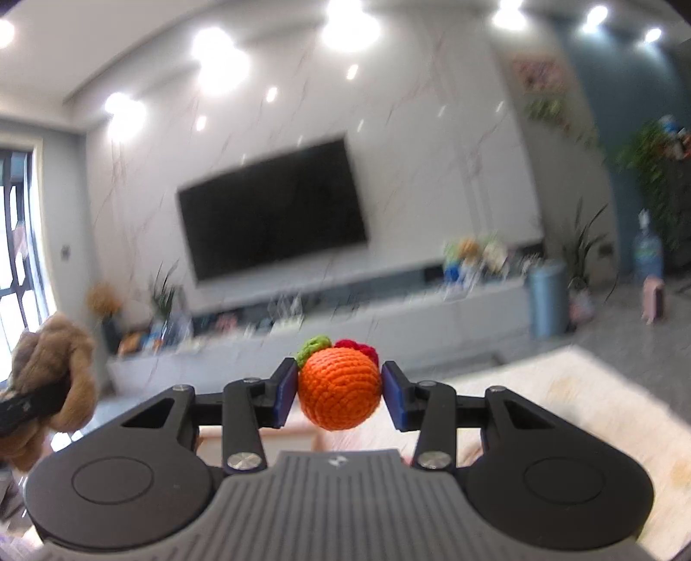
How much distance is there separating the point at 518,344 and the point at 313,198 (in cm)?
141.0

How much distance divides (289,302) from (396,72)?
1645 mm

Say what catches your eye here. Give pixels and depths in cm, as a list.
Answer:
- blue bin (545,298): 145.8 cm
- orange crocheted ball (338,391): 10.4 cm
- pale rug (583,410): 41.4 cm

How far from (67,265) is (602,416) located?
3017 millimetres

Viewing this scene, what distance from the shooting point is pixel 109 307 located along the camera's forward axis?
201.6 centimetres

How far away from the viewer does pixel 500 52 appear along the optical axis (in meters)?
1.59

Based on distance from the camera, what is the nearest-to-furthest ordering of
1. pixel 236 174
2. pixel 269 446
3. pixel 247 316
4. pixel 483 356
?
pixel 269 446, pixel 483 356, pixel 236 174, pixel 247 316

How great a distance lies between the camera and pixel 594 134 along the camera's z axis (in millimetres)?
1608

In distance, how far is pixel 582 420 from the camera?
1.286 feet

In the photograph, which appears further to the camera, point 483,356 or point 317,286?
point 317,286

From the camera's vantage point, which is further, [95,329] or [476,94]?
[95,329]

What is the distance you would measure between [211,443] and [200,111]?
219.6 centimetres

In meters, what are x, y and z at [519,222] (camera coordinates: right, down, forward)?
(1.129, -0.429, 1.806)

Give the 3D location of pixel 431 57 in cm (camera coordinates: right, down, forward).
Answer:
(58.3, -152.5, 165.4)

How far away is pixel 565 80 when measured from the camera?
5.109 feet

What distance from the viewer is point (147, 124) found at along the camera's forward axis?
74.38 inches

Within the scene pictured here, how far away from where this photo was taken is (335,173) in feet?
5.78

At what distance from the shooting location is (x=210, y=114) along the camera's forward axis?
6.057 feet
